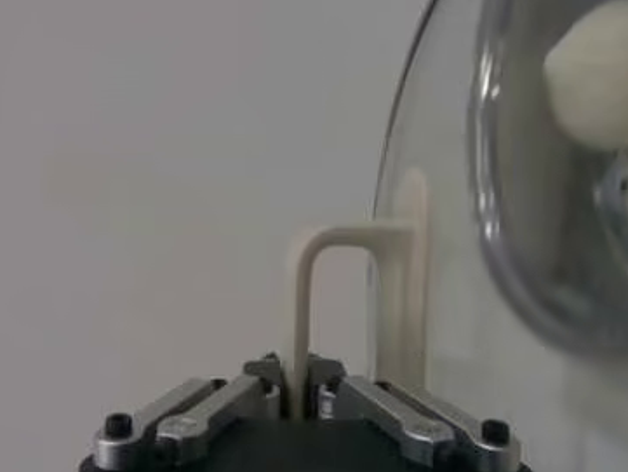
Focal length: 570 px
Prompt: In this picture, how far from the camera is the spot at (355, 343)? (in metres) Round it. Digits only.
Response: 0.55

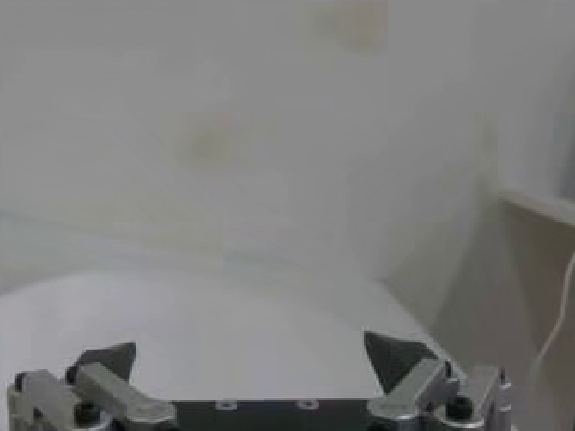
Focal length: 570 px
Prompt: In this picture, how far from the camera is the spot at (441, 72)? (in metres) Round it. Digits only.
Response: 0.76

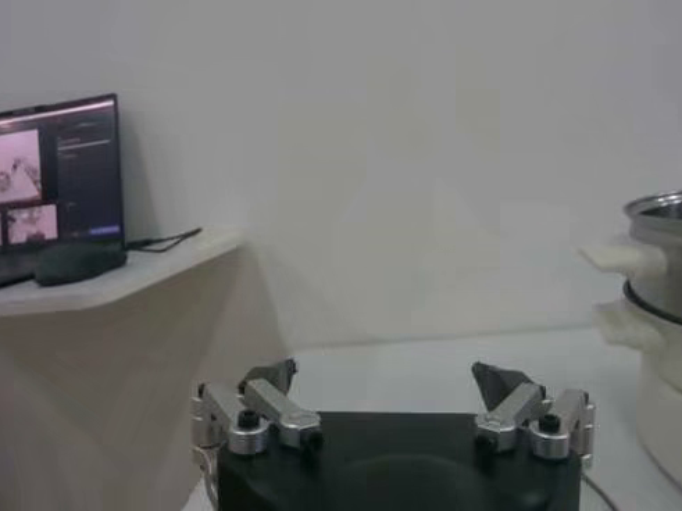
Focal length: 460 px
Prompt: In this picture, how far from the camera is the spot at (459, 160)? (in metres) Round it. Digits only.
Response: 0.69

